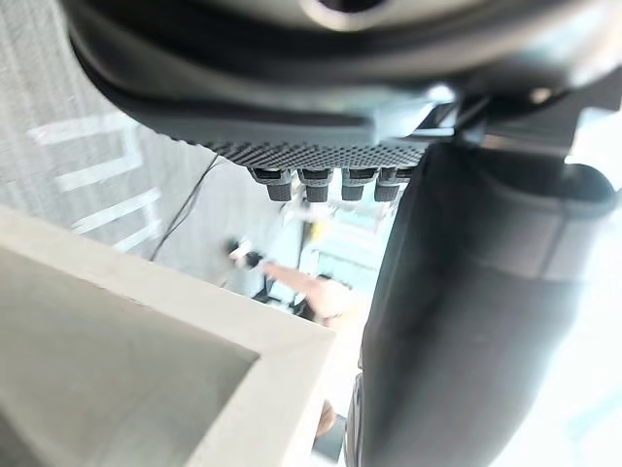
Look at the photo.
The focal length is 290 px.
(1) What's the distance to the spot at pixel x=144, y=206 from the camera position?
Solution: 100.2 cm
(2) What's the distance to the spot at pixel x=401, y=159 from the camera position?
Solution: 7.1 cm
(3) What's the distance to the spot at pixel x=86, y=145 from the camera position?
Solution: 75.6 cm
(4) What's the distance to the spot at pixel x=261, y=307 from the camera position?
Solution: 29.3 cm
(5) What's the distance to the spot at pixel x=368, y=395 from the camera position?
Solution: 7.3 cm
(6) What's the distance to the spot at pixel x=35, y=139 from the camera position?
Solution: 64.4 cm
